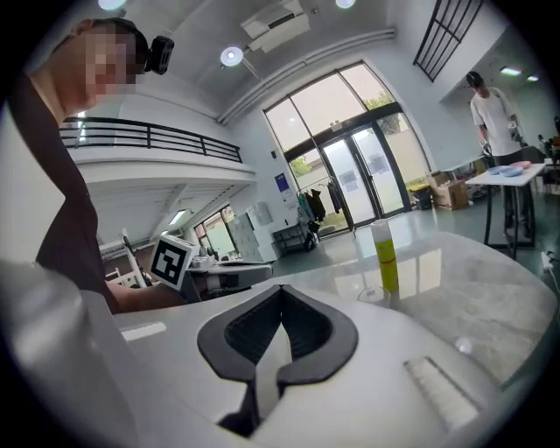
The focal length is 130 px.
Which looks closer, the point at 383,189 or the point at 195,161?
the point at 195,161

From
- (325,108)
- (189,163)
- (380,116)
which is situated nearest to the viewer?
(189,163)

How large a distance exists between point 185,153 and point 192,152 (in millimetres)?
555

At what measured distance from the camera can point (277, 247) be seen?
3580 mm

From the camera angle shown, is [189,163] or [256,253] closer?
[189,163]

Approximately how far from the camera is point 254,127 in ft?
11.314

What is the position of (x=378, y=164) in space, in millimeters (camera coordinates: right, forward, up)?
(2350, 2679, 1376)

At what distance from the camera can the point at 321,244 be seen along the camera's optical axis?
3.248m

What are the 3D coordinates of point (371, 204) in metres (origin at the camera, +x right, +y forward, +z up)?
(2.216, 2.920, 0.420)

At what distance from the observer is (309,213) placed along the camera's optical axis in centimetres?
311.6

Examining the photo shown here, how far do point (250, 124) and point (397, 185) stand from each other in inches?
173.07

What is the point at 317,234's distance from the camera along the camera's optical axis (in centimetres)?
362.2

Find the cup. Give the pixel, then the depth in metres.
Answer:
[378,294], 0.275 metres

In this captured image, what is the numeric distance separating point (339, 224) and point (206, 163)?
3.413 m

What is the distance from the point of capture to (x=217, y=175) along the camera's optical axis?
2.563 meters

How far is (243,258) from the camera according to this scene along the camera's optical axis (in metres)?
4.058

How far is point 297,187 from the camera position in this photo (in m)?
3.459

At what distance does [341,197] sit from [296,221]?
1316 millimetres
